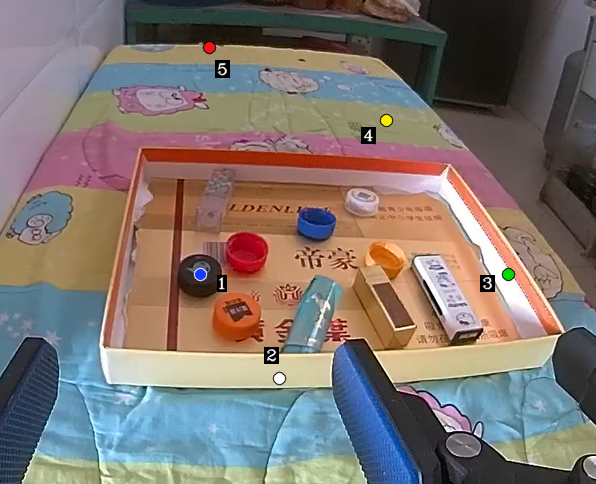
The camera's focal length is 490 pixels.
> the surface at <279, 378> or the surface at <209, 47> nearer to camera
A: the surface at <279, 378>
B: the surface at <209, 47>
A
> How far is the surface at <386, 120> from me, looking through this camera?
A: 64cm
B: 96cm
A
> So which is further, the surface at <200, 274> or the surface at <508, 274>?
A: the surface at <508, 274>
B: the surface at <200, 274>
A
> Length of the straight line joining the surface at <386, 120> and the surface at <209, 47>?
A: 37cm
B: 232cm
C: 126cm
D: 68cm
A
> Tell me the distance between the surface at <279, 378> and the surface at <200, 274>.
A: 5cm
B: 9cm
B
